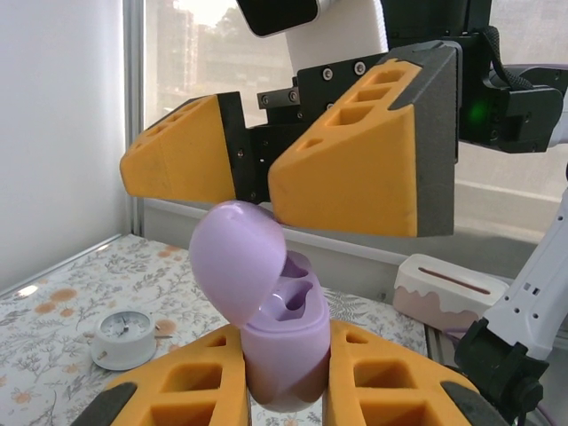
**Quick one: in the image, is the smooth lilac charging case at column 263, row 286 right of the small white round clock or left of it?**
right

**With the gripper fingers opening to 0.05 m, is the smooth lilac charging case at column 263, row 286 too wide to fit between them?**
No

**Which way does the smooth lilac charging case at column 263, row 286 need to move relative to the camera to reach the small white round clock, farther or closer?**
farther

